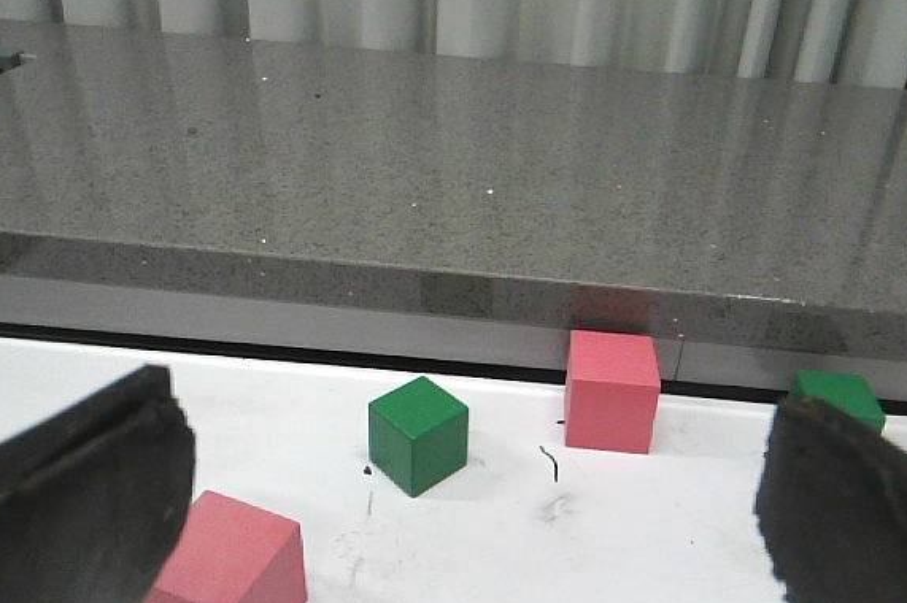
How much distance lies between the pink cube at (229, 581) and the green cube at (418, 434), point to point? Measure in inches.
5.7
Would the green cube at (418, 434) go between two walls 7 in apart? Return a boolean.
True
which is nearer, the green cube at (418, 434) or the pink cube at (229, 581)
pink cube
